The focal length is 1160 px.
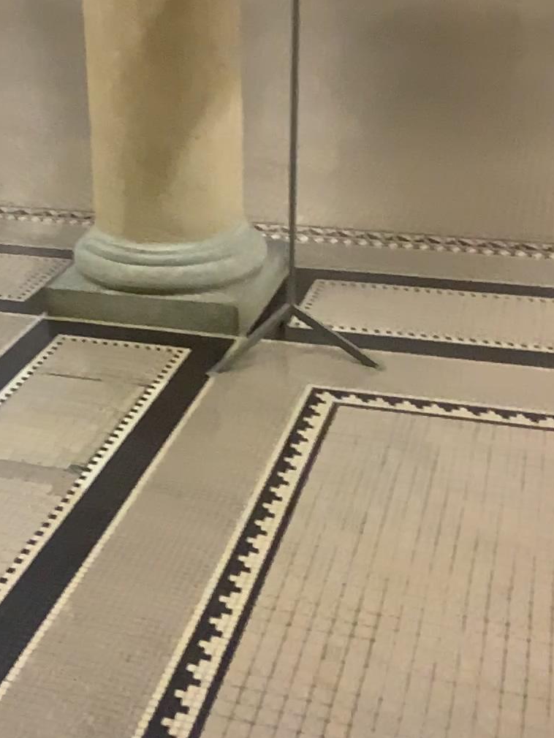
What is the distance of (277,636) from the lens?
2.48 meters

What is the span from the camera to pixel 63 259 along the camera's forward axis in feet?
14.7

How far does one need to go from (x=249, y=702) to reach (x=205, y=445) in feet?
3.41

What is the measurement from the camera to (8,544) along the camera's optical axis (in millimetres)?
2778

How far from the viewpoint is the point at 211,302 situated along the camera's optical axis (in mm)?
3988

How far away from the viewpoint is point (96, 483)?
3034 millimetres

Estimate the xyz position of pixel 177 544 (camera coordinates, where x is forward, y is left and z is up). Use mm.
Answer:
(2786, 236, -416)

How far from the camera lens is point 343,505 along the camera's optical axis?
2953mm

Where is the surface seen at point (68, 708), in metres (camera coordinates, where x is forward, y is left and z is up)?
(2.27, 0.40, -0.66)

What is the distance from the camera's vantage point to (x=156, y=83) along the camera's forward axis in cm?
376

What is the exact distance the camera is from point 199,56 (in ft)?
12.3

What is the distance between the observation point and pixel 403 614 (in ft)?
8.38

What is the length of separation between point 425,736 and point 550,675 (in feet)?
1.05

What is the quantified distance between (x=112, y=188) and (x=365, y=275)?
1.04 meters

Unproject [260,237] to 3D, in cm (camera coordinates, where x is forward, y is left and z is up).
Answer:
(463, 7, 53)
